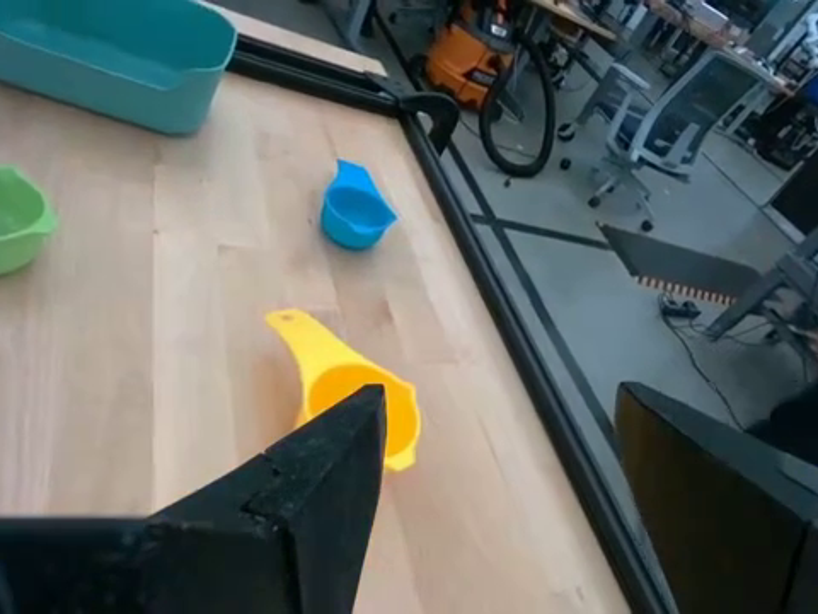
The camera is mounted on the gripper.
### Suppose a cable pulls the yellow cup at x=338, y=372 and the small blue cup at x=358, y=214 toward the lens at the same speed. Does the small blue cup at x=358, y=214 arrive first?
no

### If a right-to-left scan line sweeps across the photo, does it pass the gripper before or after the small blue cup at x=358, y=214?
before

